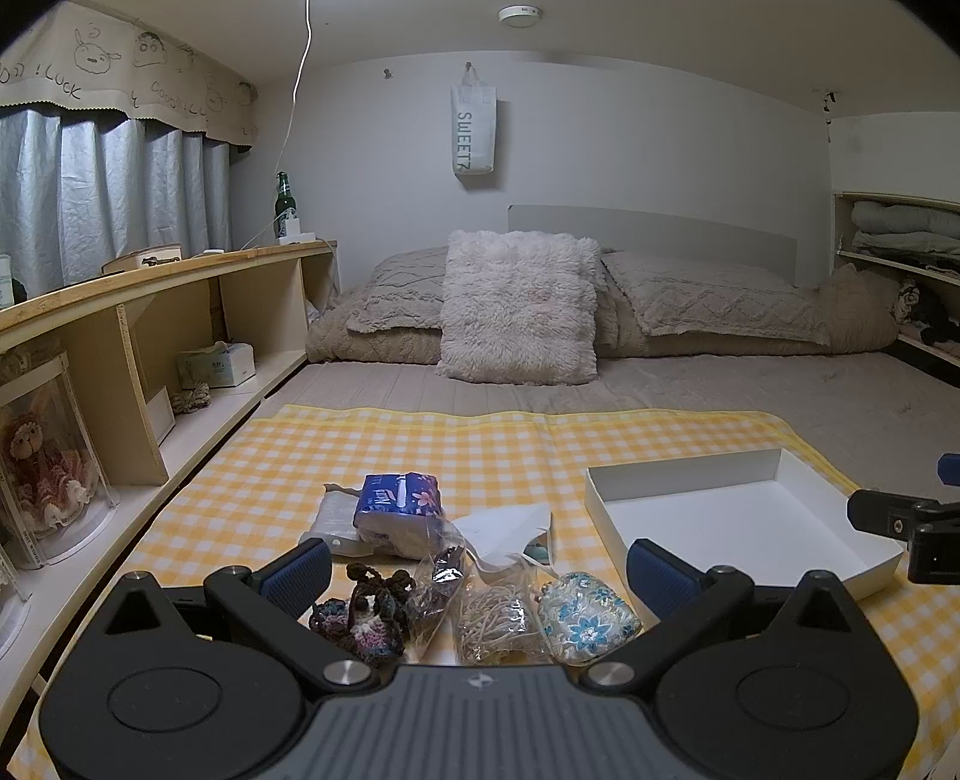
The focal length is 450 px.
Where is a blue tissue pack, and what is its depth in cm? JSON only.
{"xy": [398, 515], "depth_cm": 41.9}
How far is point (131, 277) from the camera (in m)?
0.40
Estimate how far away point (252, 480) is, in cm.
55.5
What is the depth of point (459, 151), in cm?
111.4
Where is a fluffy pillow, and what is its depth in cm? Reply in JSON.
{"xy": [518, 293], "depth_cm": 93.9}
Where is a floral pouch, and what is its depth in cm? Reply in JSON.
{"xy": [588, 621], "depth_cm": 31.4}
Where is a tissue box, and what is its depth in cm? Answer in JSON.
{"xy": [221, 364], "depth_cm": 82.8}
